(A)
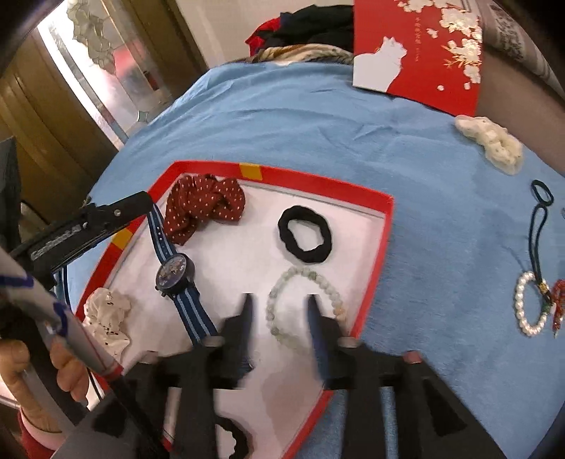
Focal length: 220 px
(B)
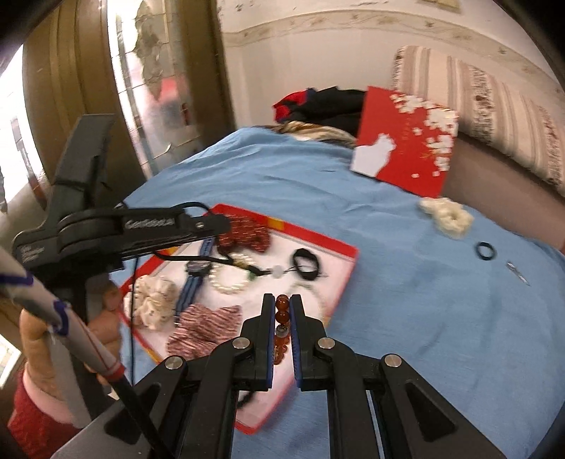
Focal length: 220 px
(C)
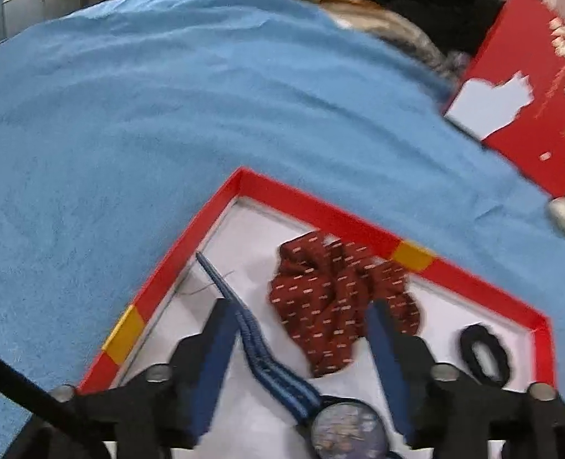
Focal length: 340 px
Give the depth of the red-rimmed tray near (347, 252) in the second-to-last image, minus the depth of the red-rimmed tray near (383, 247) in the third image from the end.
16.2cm

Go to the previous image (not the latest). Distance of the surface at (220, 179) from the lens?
~51.0cm

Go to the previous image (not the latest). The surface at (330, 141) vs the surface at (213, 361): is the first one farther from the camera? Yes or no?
Yes

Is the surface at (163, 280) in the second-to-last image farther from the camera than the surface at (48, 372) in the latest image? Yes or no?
Yes

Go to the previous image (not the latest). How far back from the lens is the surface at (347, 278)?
~28.2cm

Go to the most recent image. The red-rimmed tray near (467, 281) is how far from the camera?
~20.5cm

